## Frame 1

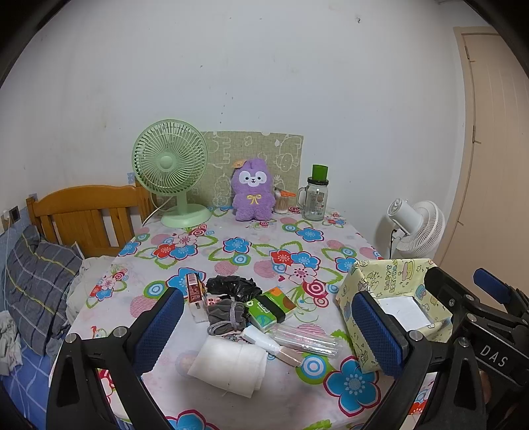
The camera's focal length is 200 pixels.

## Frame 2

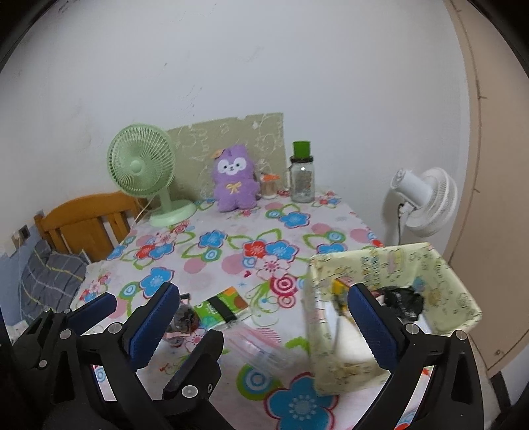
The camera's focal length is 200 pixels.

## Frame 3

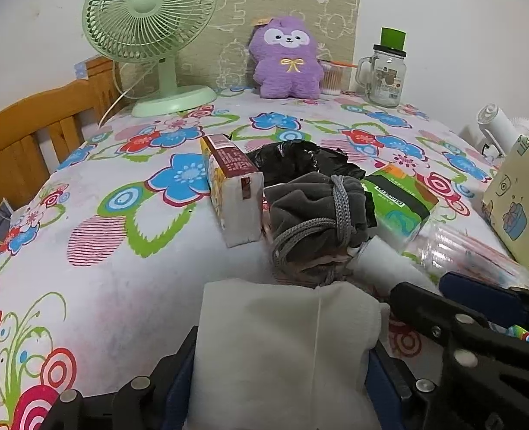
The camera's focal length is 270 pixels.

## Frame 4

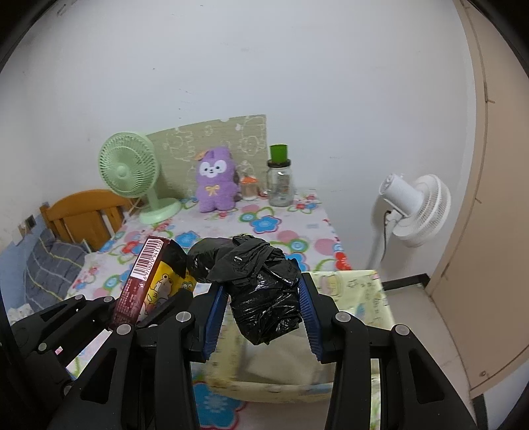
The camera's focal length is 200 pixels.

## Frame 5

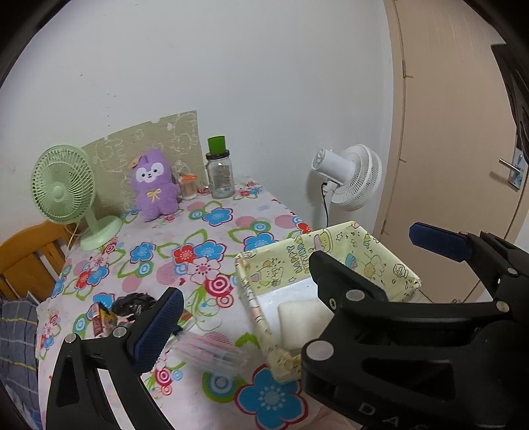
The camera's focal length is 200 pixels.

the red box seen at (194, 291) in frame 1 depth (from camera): 28.9 centimeters
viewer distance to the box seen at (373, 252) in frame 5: 26.3 centimeters
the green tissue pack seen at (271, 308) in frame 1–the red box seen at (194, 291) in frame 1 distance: 12.2 centimeters
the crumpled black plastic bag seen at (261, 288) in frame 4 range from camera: 10.9 centimeters
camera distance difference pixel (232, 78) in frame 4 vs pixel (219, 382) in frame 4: 39.8 centimeters
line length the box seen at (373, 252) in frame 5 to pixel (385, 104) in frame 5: 107.8 centimeters
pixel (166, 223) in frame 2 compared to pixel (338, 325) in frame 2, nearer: Pixel (338, 325) in frame 2
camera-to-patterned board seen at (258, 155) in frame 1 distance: 70.1 centimeters
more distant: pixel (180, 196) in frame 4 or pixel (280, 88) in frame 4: Pixel (180, 196) in frame 4
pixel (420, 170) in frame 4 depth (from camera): 67.0 centimeters
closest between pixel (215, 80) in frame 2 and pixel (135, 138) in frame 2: Pixel (135, 138) in frame 2
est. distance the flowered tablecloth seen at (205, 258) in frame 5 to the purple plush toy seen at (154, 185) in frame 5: 29.7 centimeters
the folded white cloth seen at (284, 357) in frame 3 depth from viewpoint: 8.3 centimeters
